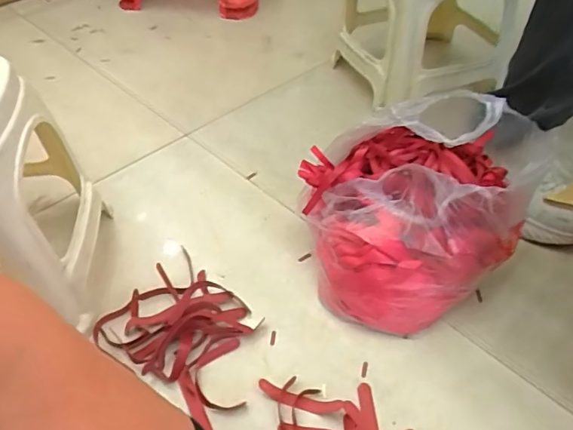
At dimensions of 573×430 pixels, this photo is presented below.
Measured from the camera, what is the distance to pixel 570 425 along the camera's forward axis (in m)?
0.54

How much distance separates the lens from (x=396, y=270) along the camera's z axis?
0.58 metres

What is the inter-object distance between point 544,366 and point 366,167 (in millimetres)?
320

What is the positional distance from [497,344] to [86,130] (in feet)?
2.70

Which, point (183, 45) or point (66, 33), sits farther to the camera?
point (66, 33)

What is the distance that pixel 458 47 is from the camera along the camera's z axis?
1.11 metres

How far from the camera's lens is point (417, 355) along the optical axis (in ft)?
2.02

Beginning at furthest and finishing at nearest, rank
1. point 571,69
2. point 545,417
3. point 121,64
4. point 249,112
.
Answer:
1. point 121,64
2. point 249,112
3. point 571,69
4. point 545,417

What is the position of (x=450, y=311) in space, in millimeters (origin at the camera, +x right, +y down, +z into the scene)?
(210, 124, 643)

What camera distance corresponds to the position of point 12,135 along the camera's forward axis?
0.55 meters

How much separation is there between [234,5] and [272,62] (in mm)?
252

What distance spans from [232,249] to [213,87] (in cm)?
40.6

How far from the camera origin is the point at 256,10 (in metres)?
1.27

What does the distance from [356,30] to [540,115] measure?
1.745 ft

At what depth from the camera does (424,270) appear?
58.0 cm

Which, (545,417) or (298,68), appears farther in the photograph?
(298,68)

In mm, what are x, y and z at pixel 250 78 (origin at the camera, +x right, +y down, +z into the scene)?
(-75, -285, 1050)

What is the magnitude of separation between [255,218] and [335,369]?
283 mm

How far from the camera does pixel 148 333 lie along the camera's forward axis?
0.65 metres

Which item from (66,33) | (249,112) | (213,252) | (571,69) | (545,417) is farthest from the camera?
(66,33)

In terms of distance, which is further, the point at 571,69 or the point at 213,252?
the point at 213,252

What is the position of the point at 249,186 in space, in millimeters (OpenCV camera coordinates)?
(-63, -48, 846)

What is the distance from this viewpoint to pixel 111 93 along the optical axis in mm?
1077
